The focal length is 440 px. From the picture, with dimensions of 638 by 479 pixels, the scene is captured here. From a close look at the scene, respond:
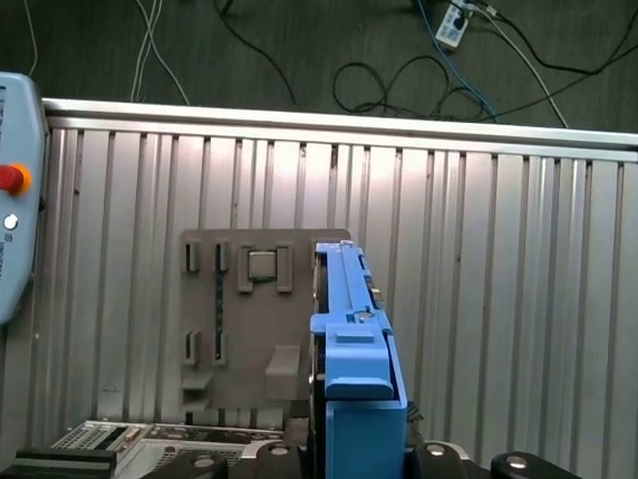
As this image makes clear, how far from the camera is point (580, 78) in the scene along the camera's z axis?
137.0 cm

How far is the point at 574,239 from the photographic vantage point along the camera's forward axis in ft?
1.798

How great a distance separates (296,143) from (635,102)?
4.377 ft

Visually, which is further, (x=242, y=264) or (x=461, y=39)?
(x=461, y=39)

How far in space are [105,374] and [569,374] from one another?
574 millimetres

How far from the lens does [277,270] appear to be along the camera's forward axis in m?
0.532

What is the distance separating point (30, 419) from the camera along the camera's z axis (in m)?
0.538

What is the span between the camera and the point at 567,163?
0.551 meters

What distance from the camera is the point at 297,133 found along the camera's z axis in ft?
1.805

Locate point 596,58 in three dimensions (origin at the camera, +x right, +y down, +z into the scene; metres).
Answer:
(0.860, -0.560, 1.371)

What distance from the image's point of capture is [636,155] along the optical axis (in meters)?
0.551

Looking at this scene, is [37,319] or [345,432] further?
[37,319]

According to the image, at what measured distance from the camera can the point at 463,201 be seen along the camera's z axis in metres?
0.551

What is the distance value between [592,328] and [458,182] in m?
0.245

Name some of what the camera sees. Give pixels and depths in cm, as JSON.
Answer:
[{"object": "disk", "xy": [351, 352], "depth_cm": 11.7}]

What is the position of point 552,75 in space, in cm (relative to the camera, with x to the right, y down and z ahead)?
(72.3, -50.7, 136.9)

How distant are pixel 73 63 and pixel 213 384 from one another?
1.310 m

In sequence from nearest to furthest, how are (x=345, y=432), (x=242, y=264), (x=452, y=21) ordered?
(x=345, y=432) < (x=242, y=264) < (x=452, y=21)
